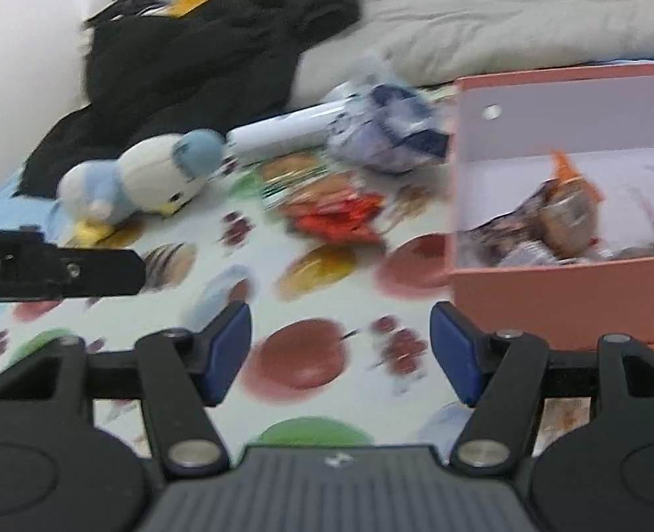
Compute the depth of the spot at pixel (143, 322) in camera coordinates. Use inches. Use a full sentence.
The distance from the camera to the spot at pixel (143, 322) is 21.0 in.
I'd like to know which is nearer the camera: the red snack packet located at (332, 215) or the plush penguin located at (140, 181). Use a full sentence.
Of the red snack packet located at (332, 215) and the plush penguin located at (140, 181), nearest the camera position is the red snack packet.
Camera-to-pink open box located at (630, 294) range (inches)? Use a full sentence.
The camera sees the pink open box located at (630, 294) at a depth of 11.0 in.
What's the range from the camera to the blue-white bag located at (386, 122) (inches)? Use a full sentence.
The camera is separated from the blue-white bag located at (386, 122) by 22.4 in.
